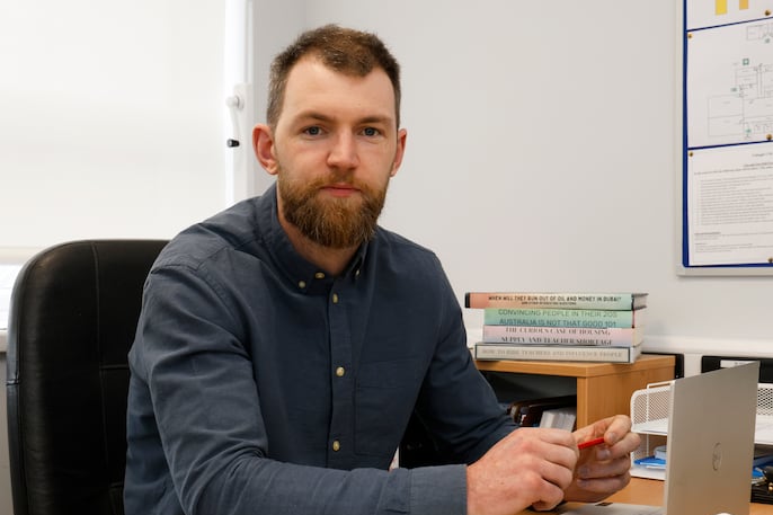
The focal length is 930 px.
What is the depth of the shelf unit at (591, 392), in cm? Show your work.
Opposite edges: (477, 367), (675, 361)
True size ≈ 37.8 cm
Size in the image = √((675 - 477)² + (367 - 361)²) = 198 px
Distance = focal length · true size / size in the image = 930 · 37.8 / 198 = 177.5 cm
